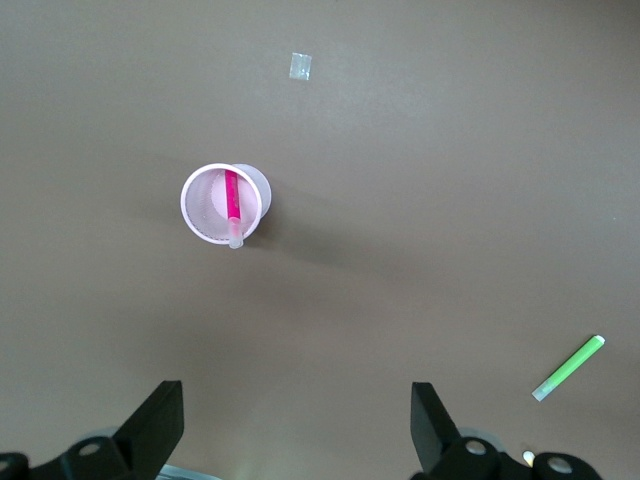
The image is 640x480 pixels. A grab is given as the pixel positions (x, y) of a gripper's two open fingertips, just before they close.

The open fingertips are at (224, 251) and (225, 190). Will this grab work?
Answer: Yes

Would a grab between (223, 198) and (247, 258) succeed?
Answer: Yes

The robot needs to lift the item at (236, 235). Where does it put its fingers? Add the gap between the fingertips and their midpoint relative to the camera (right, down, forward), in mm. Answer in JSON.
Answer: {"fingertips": [[220, 195], [251, 247]], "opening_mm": 70, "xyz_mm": [-101, -26, 452]}

